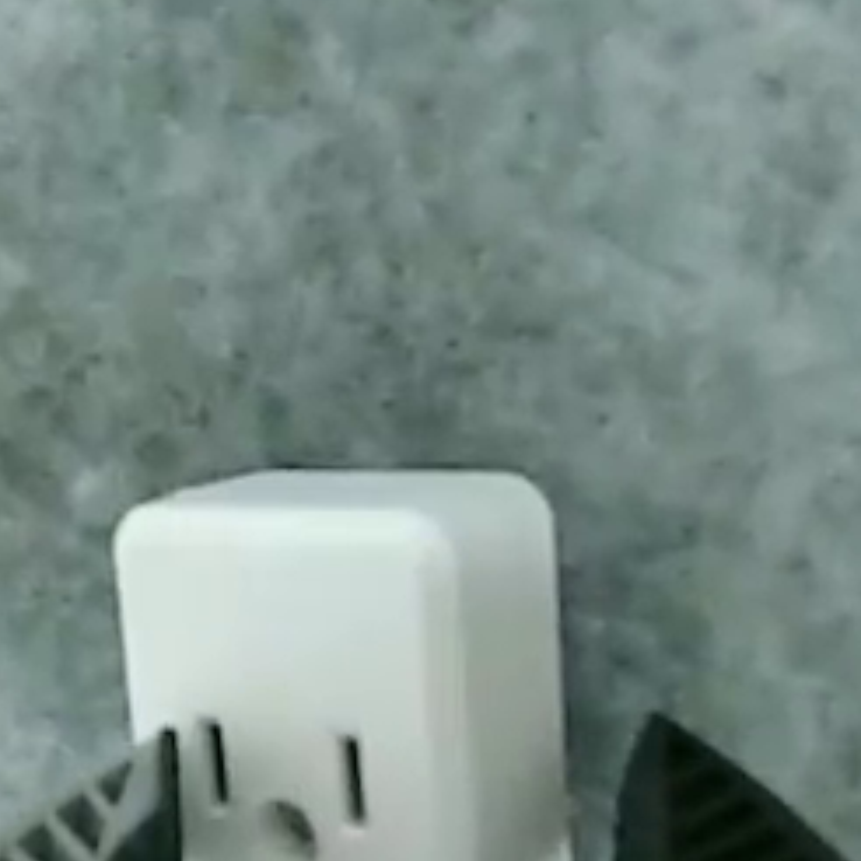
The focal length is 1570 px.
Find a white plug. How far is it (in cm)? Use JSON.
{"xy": [337, 631], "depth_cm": 11.2}
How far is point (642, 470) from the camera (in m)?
0.13
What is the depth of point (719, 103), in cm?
12.4
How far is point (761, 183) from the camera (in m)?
0.12
